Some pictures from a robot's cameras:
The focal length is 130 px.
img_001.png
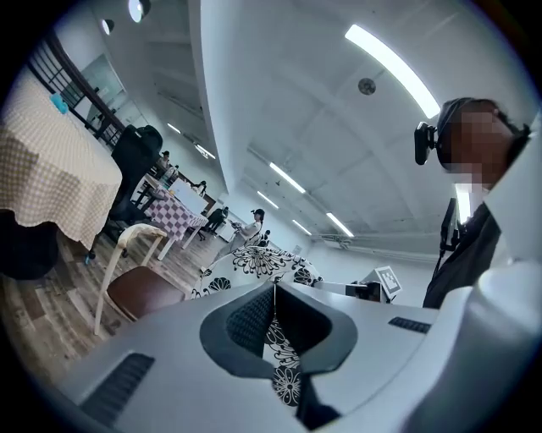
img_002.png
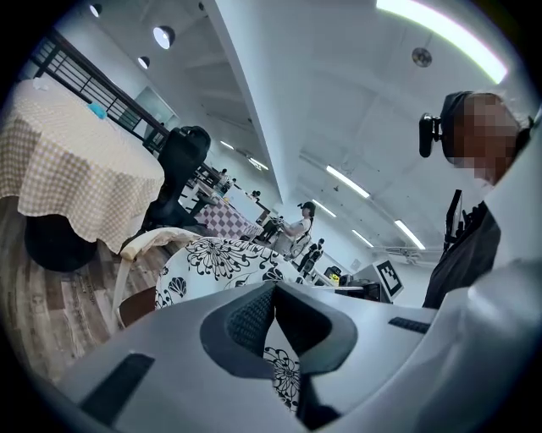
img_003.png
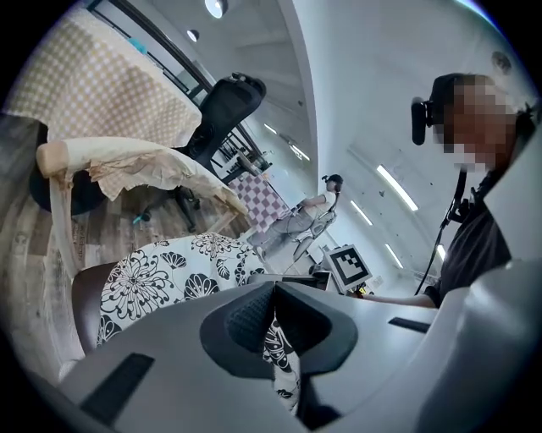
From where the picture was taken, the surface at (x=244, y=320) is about 0.07 m away.
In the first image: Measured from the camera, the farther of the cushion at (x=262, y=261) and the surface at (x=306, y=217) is the surface at (x=306, y=217).
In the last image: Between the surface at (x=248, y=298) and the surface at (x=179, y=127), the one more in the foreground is the surface at (x=248, y=298).
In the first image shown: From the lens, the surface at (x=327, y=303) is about 0.07 m away.
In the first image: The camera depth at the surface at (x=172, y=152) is 4.69 m.
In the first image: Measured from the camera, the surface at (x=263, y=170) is 5.04 m away.
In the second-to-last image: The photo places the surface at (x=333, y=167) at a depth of 2.79 m.
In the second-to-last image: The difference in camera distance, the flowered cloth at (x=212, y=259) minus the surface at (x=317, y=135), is -2.90 m.
